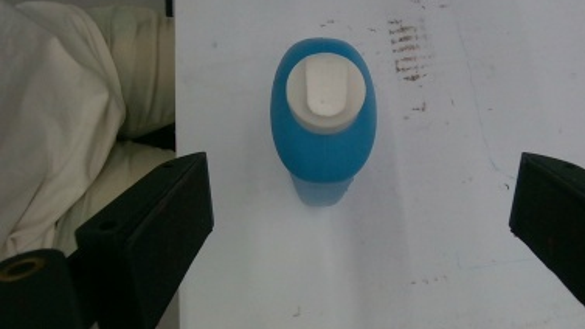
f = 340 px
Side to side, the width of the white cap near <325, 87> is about 32 mm.
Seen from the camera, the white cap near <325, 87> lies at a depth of 129 mm.
